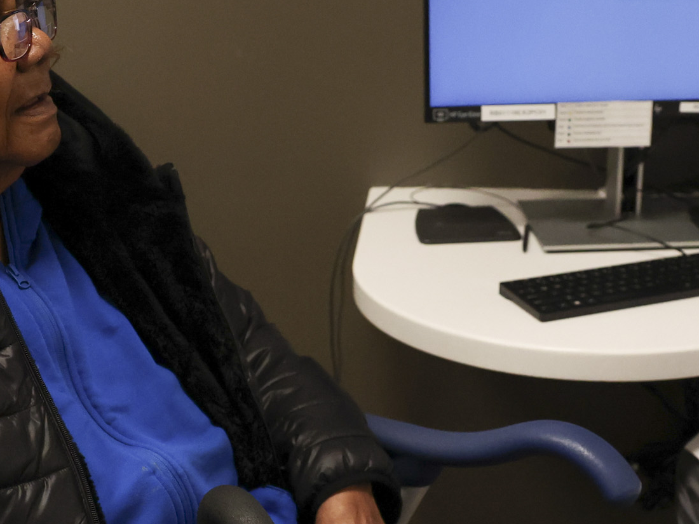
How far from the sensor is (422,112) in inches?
87.7

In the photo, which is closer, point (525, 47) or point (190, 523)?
point (190, 523)

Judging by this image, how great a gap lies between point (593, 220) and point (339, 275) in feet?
1.52

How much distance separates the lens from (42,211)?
5.08 feet

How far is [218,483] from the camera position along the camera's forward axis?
153 cm

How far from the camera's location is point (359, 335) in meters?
2.36

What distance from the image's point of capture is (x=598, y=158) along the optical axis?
88.8 inches

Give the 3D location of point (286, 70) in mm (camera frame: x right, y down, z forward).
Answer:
(-95, -298, 2220)

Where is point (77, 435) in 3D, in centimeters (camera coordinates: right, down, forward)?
(-26, 17, 139)

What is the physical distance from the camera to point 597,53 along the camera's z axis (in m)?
1.97

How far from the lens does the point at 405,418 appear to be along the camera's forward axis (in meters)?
2.41

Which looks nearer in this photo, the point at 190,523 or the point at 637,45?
the point at 190,523

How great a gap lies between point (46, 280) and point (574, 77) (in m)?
0.86

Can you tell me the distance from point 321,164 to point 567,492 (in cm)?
72

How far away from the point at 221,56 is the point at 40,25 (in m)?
0.82

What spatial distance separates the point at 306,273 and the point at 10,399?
1050 millimetres

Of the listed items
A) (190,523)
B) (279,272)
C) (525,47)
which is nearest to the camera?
(190,523)

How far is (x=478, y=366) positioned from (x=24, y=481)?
2.26 feet

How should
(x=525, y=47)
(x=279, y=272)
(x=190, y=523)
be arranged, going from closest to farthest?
(x=190, y=523)
(x=525, y=47)
(x=279, y=272)

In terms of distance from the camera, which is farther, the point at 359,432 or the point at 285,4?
the point at 285,4

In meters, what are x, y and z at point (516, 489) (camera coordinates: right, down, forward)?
(0.29, 0.40, 2.43)

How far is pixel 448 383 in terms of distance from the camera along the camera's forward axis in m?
2.36

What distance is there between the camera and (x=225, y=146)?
2265mm
